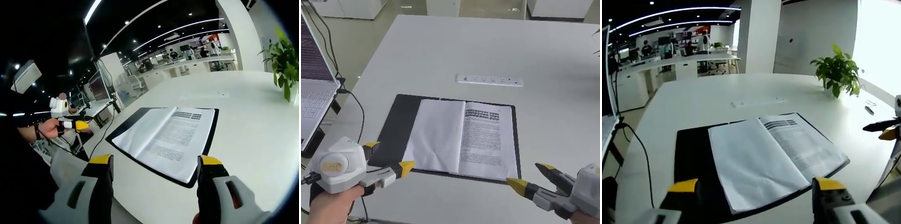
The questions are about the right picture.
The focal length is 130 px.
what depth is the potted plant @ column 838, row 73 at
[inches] 28.3 in
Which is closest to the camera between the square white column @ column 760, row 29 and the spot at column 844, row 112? the spot at column 844, row 112
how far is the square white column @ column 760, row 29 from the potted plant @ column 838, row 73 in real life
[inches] 94.6 in
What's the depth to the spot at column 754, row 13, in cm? 226.2 cm
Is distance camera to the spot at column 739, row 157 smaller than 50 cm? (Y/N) Y
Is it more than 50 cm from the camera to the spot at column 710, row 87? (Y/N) Y
